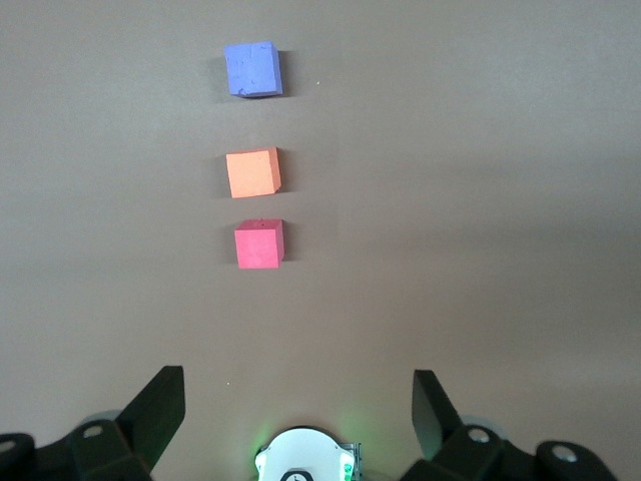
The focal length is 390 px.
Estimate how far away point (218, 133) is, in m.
0.57
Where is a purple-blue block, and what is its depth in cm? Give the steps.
Location: (252, 62)
Edge pixels: (250, 44), (256, 96)
Span in the image = sqrt((256 - 250)^2 + (96 - 44)^2) = 52 px
Physical span ≈ 6.3 cm
Depth = focal length * physical span / span in the image = 390 * 6.3 / 52 = 47.2 cm
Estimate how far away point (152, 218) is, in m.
0.62
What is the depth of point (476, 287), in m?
0.63
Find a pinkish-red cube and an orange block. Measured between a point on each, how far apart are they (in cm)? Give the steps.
Pinkish-red cube: pixel (258, 235), depth ≈ 55.7 cm
Orange block: pixel (252, 169), depth ≈ 52.5 cm
Gap in the image plane ≈ 8.9 cm
Depth gap = 55.7 - 52.5 = 3.2 cm
Distance = sqrt(gap in the image plane^2 + depth gap^2) = sqrt(8.9^2 + 3.2^2) = 9.5 cm
